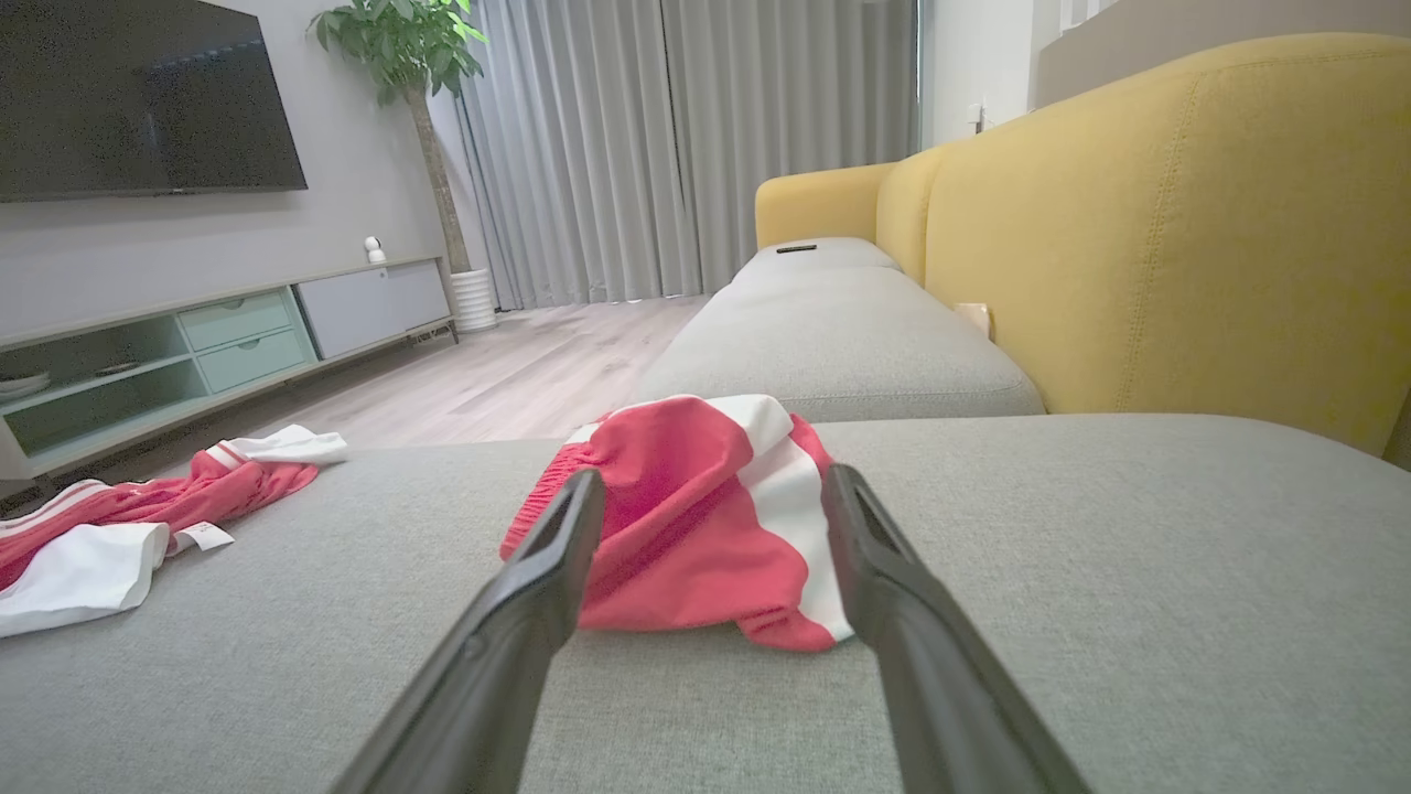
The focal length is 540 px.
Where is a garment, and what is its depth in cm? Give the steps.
Position in the image: (712, 555)
Endpoints: (672, 629), (696, 397)
Size in pixels = sqrt((696 - 672)^2 + (629 - 397)^2) = 233 px
True size: about 10.4 cm
Depth = focal length * true size / size in pixels = 540 * 10.4 / 233 = 24.1 cm
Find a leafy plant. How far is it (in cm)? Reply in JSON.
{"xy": [404, 36], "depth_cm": 274.8}
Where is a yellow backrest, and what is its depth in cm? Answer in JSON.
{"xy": [1169, 222], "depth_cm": 50.3}
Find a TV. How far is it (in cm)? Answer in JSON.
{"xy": [139, 92], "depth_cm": 183.0}
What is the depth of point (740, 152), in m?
3.546
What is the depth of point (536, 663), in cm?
7.6
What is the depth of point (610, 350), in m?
2.599
